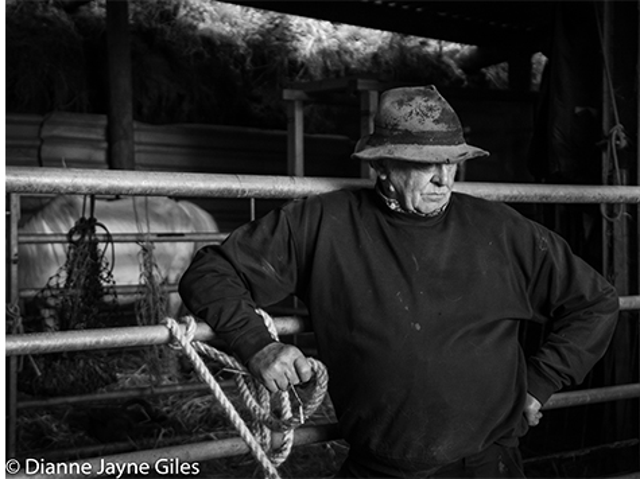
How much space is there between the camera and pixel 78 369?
5.24m

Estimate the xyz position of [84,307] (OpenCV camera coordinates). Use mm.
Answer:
(-1093, 316, 5062)

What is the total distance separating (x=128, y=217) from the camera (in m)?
7.12

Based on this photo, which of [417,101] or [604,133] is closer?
[417,101]

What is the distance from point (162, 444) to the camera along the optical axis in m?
4.85

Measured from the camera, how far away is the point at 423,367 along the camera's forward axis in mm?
2247

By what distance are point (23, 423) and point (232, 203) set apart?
3.10 m

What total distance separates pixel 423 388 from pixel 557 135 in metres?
2.80

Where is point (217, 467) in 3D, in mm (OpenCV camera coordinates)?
(-434, 969, 4608)

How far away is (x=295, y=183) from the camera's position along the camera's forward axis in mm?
2438

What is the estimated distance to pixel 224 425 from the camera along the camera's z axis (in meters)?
5.41

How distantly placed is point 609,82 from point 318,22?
4.23 m

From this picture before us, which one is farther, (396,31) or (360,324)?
(396,31)

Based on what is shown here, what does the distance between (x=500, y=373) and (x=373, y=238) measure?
40cm

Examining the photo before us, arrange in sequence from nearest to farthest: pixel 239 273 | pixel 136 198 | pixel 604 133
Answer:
pixel 239 273, pixel 604 133, pixel 136 198

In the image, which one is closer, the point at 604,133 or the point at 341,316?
the point at 341,316

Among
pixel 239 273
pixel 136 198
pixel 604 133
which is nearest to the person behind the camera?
pixel 239 273

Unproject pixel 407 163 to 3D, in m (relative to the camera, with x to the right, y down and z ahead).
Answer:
(0.18, -0.16, 2.27)

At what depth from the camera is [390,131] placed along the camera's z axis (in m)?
2.29

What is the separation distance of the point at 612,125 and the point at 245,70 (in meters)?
4.12

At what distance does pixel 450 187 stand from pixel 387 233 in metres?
0.17

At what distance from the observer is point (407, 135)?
2.27 meters

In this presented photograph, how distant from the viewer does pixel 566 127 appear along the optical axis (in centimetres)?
479
